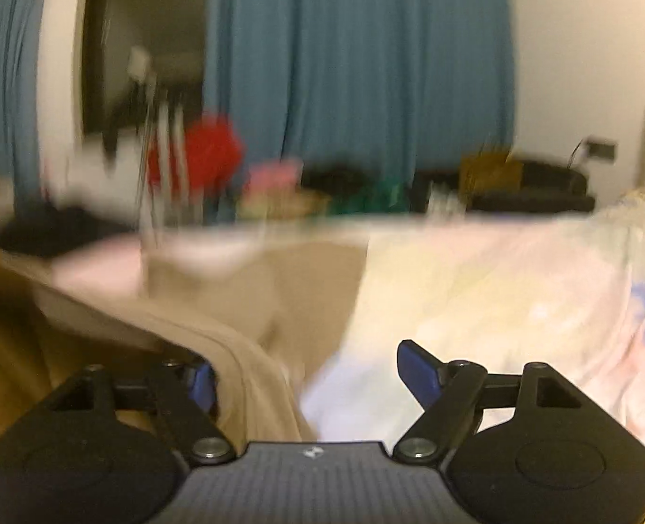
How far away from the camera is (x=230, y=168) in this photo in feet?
3.84

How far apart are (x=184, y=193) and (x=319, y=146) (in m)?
0.65

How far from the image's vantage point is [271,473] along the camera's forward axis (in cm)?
4.9

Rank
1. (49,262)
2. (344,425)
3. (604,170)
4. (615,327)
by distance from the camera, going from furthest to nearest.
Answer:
(604,170) → (49,262) → (615,327) → (344,425)

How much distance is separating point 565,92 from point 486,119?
0.50m

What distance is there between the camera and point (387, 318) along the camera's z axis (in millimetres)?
355

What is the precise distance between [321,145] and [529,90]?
119.9 cm

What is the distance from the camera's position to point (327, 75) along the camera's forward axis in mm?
1423

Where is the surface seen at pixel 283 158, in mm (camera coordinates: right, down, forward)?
(-169, -456, 1497)

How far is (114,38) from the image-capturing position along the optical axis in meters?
1.35

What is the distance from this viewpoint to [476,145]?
5.597ft

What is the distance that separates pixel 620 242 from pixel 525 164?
107.4cm

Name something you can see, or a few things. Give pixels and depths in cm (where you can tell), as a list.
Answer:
- bed (499, 291): 40.7 cm
- tan garment (87, 320)

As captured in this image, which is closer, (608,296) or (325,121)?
(608,296)

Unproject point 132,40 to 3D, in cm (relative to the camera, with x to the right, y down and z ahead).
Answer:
(-98.7, -117.3, 138.6)

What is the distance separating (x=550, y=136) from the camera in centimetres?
143.2

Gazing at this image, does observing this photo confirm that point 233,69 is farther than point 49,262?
Yes

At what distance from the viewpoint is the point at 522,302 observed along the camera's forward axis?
38.0 cm
